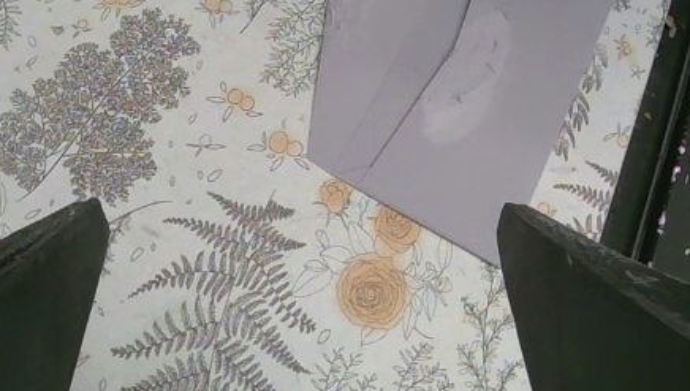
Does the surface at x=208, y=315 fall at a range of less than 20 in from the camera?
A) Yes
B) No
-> A
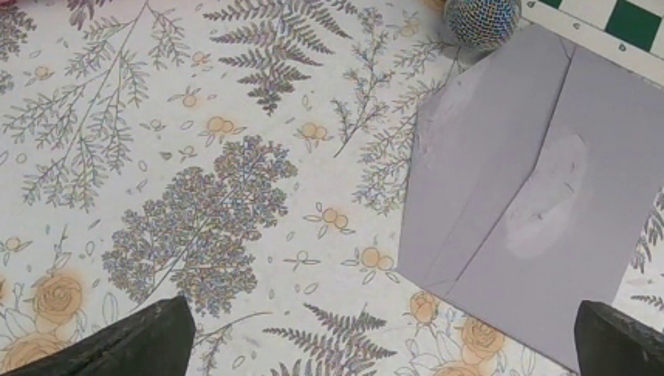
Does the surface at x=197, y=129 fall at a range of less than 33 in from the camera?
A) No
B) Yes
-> B
